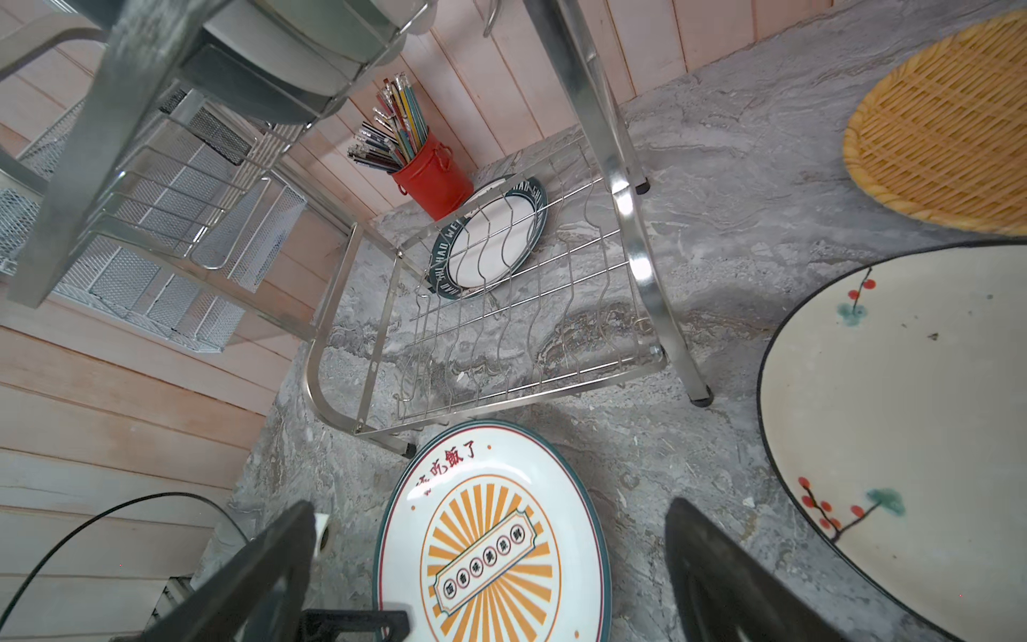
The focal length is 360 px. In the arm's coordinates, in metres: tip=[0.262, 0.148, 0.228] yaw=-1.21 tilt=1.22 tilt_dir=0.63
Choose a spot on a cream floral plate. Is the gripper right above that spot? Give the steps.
Cream floral plate: pixel (893, 375)
Where the gripper would land: (678, 572)
Gap right in the image ~ 0.148 m
Gap up in the image ~ 0.083 m
Image right, in the arm's axes = (cos(yaw), sin(yaw)) = (cos(-1.21), sin(-1.21)) = (0.353, -0.936)
Image up, in the arm's axes = (-sin(yaw), cos(yaw)) = (0.936, 0.353)
Move = gap right * image right + gap up * image up = 0.148 * (0.353, -0.936) + 0.083 * (0.936, 0.353) = (0.130, -0.109) m
Goal = tip + move = (0.262, 0.148) + (0.130, -0.109) = (0.392, 0.039) m
Length of the move = sqrt(0.130**2 + (-0.109)**2) = 0.170 m
Lined up (within 0.02 m)? 0.170 >= 0.02, so no
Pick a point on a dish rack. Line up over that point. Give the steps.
Dish rack: pixel (568, 326)
Where the gripper would land: (678, 572)
Gap right in the image ~ -0.043 m
Gap up in the image ~ 0.200 m
Image right, in the arm's axes = (cos(yaw), sin(yaw)) = (cos(-1.21), sin(-1.21)) = (0.353, -0.936)
Image up, in the arm's axes = (-sin(yaw), cos(yaw)) = (0.936, 0.353)
Move = gap right * image right + gap up * image up = -0.043 * (0.353, -0.936) + 0.200 * (0.936, 0.353) = (0.172, 0.111) m
Goal = tip + move = (0.262, 0.148) + (0.172, 0.111) = (0.434, 0.259) m
Length of the move = sqrt(0.172**2 + 0.111**2) = 0.205 m
Lined up already (within 0.02 m)? 0.205 >= 0.02, so no
